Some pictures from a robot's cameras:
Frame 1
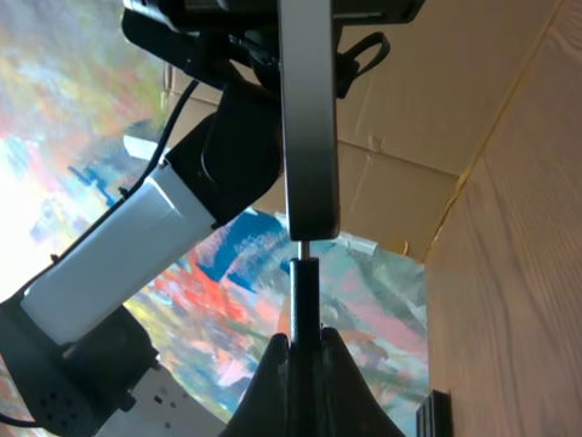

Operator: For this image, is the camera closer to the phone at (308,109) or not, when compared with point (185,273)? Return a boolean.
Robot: True
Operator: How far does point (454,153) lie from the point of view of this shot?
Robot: 69.5 cm.
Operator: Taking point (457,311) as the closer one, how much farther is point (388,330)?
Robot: 41.9 cm.
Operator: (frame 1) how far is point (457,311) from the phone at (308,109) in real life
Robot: 58.3 cm.
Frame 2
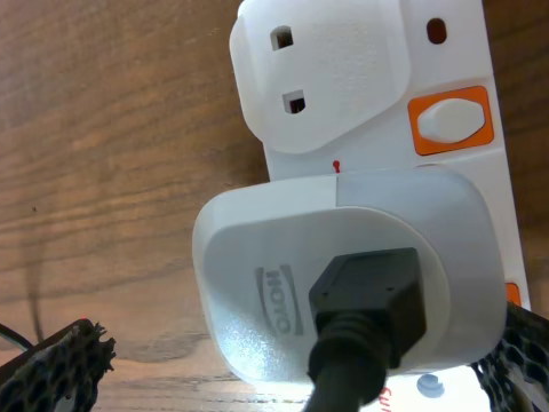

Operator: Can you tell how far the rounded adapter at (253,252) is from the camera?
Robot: 8.1 cm.
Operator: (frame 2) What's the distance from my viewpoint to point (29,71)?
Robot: 17.0 cm.
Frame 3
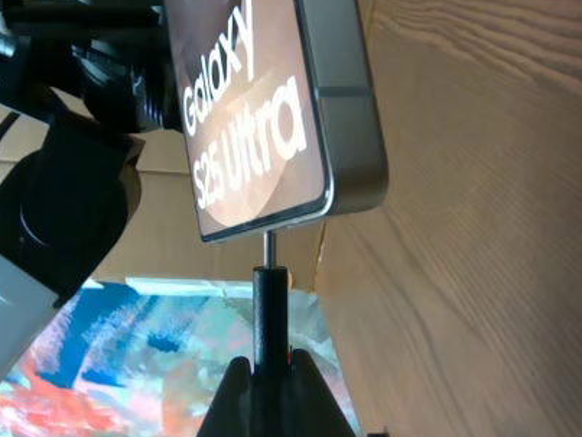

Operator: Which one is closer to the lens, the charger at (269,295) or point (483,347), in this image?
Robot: The charger at (269,295).
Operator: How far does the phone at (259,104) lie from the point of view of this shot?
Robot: 7.6 cm.
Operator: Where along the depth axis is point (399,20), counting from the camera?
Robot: 54.8 cm.
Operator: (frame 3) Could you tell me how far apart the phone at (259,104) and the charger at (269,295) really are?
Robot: 3.7 cm.
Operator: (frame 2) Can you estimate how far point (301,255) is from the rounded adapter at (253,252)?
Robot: 1.1 cm.
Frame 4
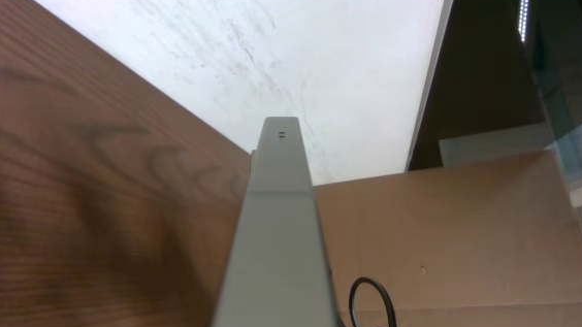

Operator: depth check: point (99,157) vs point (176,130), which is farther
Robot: Point (176,130).
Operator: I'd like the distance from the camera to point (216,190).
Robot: 58.8 cm.
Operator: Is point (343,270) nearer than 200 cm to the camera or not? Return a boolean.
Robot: True
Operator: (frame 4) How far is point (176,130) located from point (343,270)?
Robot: 77.8 cm.
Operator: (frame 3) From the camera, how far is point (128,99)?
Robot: 20.4 cm.
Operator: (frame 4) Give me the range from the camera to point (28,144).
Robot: 26.5 cm.
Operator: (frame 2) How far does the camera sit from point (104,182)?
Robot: 16.4 cm.
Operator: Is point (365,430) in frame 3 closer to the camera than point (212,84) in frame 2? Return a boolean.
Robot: False
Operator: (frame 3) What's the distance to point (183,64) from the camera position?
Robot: 11.7 cm.
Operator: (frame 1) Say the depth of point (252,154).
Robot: 24.1 cm.
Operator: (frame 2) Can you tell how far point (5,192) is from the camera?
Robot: 18.4 cm.
